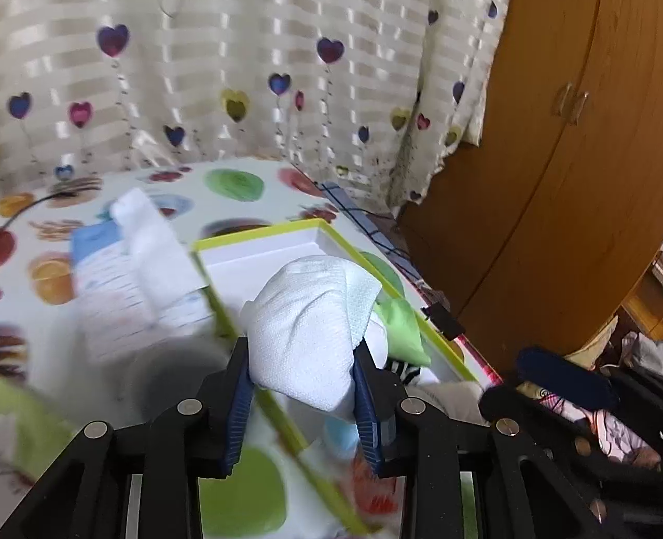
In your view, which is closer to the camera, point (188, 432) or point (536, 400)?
point (188, 432)

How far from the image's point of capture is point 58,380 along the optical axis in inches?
6.59

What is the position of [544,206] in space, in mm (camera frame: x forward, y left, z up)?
(730, -594, 167)

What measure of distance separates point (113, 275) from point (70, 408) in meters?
0.109

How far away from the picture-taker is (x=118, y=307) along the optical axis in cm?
16.4

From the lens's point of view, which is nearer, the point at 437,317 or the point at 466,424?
the point at 466,424

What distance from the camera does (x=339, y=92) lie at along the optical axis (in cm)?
67.9

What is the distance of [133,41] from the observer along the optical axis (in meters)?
0.367

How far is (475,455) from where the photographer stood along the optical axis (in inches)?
2.56

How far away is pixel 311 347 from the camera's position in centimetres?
9.8

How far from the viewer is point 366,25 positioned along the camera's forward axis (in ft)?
1.886

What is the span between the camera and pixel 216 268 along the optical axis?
0.303 m

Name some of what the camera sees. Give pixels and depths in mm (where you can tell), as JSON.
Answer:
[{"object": "wooden wardrobe", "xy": [586, 118]}, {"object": "lime-edged white box", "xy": [259, 247], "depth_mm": 331}]

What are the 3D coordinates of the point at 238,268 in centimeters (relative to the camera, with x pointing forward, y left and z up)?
(31.2, 9.3, 0.1)

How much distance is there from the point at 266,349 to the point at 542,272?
92.7 centimetres

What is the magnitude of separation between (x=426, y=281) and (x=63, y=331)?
3.611 ft

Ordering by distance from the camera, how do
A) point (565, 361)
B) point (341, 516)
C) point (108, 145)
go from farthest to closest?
1. point (108, 145)
2. point (341, 516)
3. point (565, 361)

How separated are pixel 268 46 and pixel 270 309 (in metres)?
0.585
